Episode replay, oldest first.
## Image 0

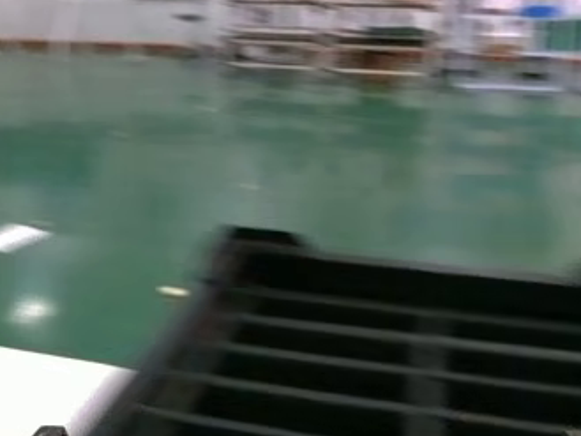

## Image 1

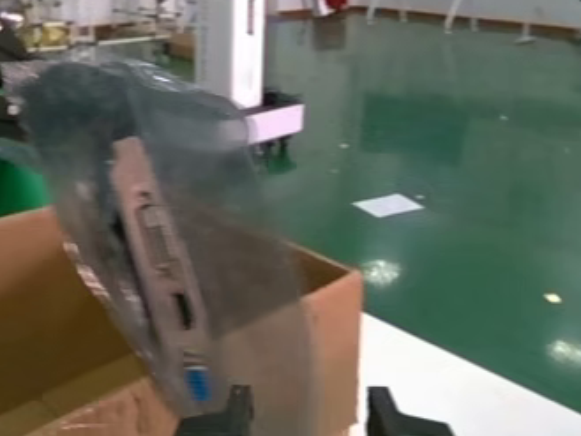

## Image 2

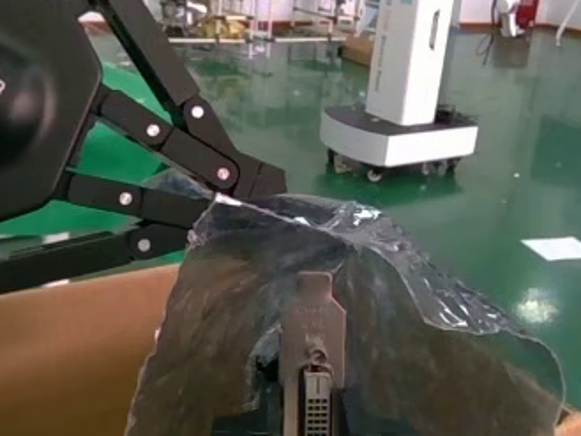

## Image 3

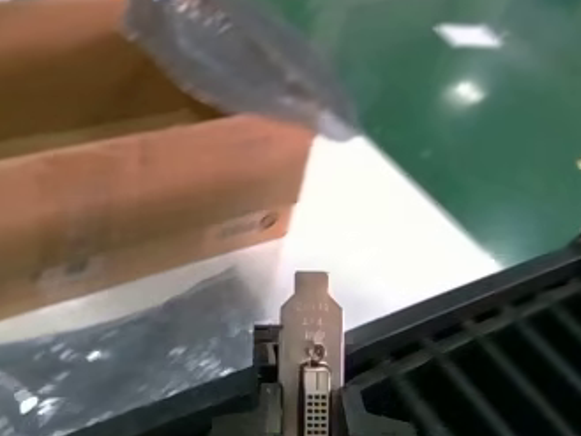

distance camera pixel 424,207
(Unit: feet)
approx. 2.6 ft

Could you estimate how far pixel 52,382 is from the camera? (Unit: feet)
approx. 1.7 ft

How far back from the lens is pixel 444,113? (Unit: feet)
approx. 7.6 ft

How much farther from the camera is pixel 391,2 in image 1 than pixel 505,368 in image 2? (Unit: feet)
22.4 ft

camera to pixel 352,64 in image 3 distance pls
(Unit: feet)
approx. 8.1 ft

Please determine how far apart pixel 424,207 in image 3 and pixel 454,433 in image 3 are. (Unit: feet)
approx. 1.2 ft

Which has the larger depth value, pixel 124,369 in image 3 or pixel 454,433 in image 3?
pixel 124,369 in image 3

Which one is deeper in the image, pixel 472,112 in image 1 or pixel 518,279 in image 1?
pixel 472,112 in image 1

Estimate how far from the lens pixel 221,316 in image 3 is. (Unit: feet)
approx. 2.0 ft

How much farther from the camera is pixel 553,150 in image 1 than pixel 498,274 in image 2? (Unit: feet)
3.5 ft

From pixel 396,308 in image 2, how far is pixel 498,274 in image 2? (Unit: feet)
approx. 7.9 ft

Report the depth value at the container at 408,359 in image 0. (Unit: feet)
approx. 1.5 ft

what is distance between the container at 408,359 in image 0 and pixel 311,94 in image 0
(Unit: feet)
approx. 16.0 ft

